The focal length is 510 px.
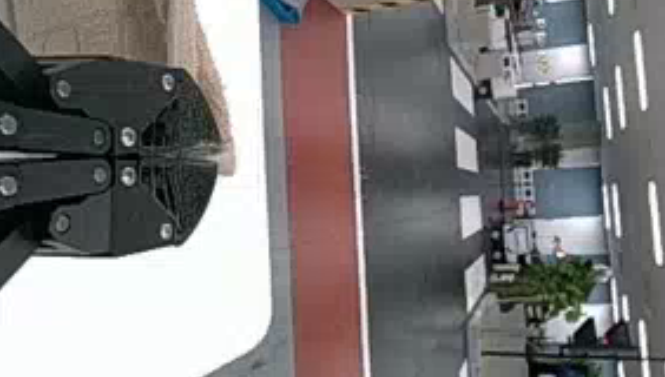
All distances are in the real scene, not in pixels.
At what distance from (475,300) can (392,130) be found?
13.289ft

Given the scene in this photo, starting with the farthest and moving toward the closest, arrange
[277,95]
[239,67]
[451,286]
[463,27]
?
[463,27], [451,286], [277,95], [239,67]

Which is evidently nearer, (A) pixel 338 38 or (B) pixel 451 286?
(A) pixel 338 38

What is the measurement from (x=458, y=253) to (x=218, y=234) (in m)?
5.916

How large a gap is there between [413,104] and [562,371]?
10.277 meters

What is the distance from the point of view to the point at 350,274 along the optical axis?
3.011 metres

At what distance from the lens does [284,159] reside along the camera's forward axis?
7.696ft

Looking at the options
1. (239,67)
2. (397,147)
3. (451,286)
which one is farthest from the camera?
(451,286)

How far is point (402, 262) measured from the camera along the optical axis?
3980 mm

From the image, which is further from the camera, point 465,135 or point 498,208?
point 498,208

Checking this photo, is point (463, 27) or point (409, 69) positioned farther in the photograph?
point (463, 27)

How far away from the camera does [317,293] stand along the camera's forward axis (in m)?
2.600

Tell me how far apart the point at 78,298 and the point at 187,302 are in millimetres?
110

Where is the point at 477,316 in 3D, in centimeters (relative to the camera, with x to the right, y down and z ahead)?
(191.9, 168.9, 669.1)

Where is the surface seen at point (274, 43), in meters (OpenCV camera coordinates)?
(-0.253, -0.651, 2.293)

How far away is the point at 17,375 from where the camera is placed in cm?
33.2

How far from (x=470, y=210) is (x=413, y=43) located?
3.213m

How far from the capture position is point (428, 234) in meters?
4.854

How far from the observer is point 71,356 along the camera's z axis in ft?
1.193

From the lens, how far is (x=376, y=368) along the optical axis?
3325 millimetres

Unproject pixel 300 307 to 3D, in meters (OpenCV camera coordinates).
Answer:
(-0.138, 0.545, 2.433)

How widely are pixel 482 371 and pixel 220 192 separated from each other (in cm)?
694.7

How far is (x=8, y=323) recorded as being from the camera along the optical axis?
1.078 ft
